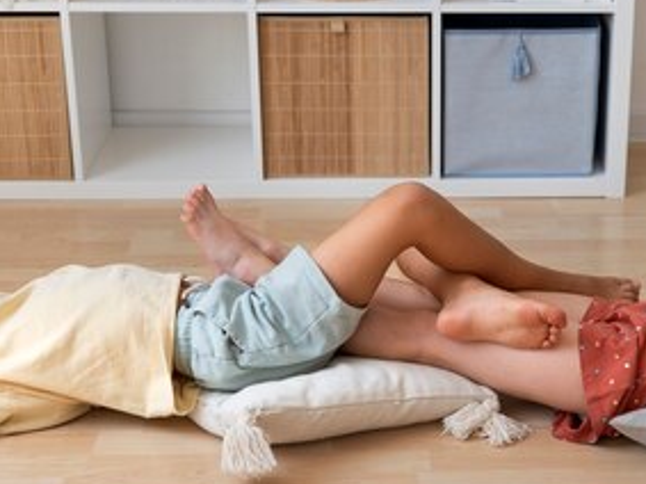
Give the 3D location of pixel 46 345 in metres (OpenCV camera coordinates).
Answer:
(-0.37, 0.14, 2.06)

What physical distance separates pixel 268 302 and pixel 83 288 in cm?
26

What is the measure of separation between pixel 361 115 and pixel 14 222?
685mm

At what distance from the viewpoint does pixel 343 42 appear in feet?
9.57

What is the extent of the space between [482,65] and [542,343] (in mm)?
1000

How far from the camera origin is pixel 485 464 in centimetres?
200

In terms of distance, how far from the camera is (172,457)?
204cm

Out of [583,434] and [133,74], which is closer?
[583,434]

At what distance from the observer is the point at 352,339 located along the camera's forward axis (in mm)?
2143

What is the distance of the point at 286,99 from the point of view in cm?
296

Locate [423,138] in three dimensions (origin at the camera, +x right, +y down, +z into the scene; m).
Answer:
(0.20, -0.20, 2.98)

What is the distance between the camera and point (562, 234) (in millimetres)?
2799

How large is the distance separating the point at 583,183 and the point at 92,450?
1.30m

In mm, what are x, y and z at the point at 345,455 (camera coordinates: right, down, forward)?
(30, 286, 2039)

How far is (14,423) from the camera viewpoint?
210 centimetres

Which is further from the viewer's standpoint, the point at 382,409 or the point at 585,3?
the point at 585,3

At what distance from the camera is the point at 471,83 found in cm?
293

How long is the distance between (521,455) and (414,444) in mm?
149

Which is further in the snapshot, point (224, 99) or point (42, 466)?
point (224, 99)

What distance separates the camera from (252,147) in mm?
3203

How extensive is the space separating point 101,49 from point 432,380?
4.67 feet
